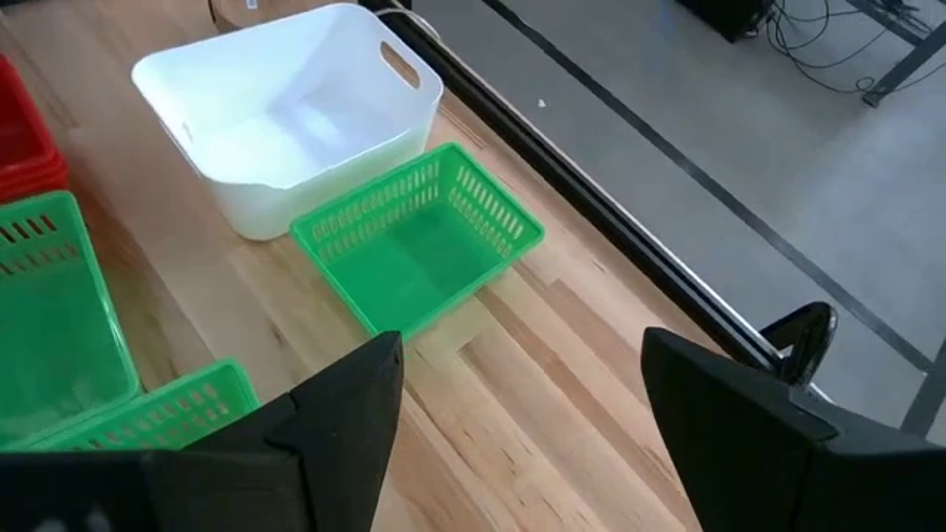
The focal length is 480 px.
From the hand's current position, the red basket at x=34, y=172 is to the left.
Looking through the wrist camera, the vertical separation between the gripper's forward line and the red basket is 0.7 centimetres up.
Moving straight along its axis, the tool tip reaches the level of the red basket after 19.9 centimetres.
